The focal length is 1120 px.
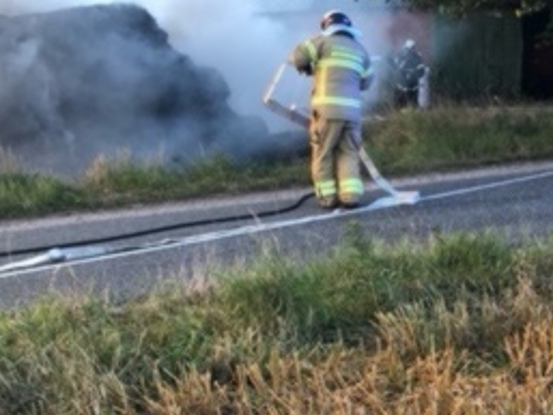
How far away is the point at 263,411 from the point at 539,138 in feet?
33.8

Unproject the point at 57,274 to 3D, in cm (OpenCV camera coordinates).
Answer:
(-131, 41, 683)

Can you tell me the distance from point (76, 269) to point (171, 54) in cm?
1010

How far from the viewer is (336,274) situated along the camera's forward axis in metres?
5.09

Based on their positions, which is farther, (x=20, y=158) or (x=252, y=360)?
(x=20, y=158)

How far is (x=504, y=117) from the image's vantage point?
46.8 feet

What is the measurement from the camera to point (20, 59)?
15.9 metres

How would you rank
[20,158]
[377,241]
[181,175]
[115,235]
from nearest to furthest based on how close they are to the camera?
[377,241]
[115,235]
[181,175]
[20,158]

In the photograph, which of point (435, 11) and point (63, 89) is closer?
point (63, 89)

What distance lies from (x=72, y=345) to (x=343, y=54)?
5.36 meters

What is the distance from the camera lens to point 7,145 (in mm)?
15376

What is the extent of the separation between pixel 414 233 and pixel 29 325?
11.8ft

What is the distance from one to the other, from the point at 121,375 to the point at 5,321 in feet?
3.14

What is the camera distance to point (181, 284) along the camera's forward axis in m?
5.33

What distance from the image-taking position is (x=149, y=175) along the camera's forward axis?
38.6ft

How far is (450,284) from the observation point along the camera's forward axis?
4.92m

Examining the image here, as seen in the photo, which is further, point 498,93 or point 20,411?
point 498,93

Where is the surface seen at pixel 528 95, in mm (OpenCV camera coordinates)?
(4882, -2164, 21737)

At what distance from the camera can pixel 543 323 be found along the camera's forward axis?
13.9 feet

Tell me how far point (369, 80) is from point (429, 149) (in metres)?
3.60

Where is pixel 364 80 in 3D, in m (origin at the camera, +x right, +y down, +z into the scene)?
(0.72, -1.03, 9.25)

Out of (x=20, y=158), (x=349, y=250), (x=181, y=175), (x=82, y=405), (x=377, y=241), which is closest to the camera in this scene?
(x=82, y=405)

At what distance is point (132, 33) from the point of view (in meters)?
16.7
